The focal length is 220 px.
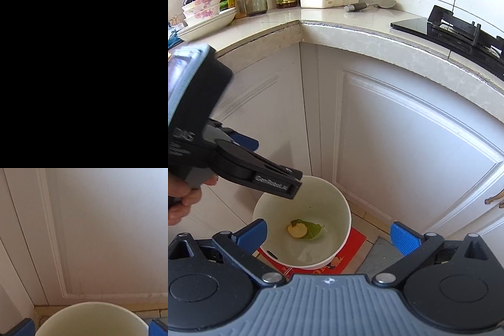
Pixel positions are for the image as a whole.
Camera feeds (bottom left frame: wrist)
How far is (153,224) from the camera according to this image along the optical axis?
46.1 cm

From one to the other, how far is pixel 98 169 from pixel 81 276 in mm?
358

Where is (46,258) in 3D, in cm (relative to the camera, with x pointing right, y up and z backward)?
(-9.9, -1.7, -56.8)

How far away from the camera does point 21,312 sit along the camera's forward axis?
61.1 cm

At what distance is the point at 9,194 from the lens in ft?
1.29

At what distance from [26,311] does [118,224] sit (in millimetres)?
417

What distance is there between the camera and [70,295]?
2.428 ft

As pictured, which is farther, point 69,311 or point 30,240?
point 30,240

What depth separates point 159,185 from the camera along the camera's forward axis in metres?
0.38

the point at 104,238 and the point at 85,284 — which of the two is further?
the point at 85,284

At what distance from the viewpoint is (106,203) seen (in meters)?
0.42

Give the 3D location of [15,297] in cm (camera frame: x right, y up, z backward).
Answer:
(-19.1, -12.2, -57.7)

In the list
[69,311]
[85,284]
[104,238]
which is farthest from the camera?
[85,284]

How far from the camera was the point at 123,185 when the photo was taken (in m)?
0.38

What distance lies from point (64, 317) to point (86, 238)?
186 millimetres

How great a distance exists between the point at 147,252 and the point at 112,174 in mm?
251

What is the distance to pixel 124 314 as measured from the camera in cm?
39.4
